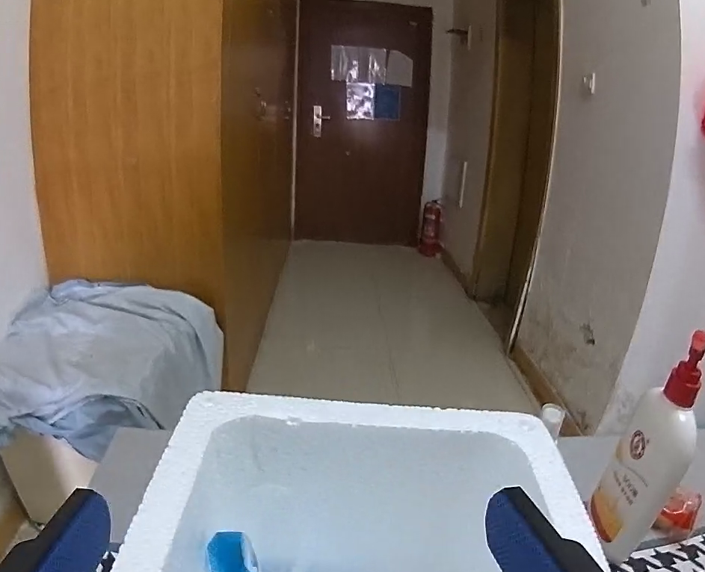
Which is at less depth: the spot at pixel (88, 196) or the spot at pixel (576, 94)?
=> the spot at pixel (88, 196)
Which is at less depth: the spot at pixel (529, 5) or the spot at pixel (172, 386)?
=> the spot at pixel (172, 386)
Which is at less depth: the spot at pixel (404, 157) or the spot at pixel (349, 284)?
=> the spot at pixel (349, 284)
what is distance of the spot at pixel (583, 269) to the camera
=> approximately 1.62 metres
